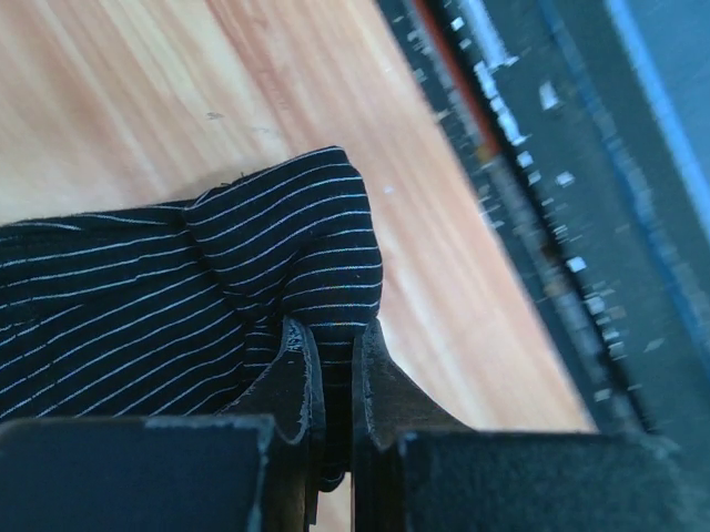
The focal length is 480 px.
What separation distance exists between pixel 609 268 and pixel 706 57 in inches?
7.40

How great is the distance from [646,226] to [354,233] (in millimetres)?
210

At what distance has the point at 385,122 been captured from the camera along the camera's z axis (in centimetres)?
19.6

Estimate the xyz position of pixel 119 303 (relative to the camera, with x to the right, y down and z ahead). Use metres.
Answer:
(-0.068, 0.011, 0.137)

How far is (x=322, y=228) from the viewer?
0.14m

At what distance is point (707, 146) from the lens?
1.024ft

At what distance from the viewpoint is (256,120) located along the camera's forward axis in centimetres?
16.9

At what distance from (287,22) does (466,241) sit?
11.3 centimetres

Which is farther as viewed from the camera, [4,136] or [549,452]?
[4,136]

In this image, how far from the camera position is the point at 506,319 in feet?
0.70

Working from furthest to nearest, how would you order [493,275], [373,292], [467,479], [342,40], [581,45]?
[581,45] → [493,275] → [342,40] → [373,292] → [467,479]

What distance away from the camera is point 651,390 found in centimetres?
26.1

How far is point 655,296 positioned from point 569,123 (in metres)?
0.11

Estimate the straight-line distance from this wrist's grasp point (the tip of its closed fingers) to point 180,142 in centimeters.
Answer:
7.9

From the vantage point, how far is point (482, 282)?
0.691 feet

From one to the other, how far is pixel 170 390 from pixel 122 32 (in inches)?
4.47

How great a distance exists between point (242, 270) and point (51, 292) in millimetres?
52

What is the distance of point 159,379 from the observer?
0.455ft

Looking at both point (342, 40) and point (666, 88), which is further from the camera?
point (666, 88)

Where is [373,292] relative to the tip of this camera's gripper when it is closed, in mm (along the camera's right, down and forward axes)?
(10, -12, -17)

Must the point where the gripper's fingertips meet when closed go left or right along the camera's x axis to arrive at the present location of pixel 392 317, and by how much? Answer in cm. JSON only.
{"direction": "right", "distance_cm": 1.9}

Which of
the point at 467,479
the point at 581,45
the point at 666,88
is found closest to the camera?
the point at 467,479

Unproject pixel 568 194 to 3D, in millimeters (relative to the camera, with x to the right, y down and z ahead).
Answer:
(108, -36, 245)

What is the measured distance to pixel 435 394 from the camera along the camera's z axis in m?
0.19

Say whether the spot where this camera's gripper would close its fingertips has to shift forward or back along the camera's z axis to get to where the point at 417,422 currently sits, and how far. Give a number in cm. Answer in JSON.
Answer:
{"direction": "back", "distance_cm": 7.6}

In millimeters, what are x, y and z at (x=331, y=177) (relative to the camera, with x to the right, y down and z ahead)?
(-7, -25, 139)

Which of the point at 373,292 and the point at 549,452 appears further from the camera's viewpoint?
the point at 373,292
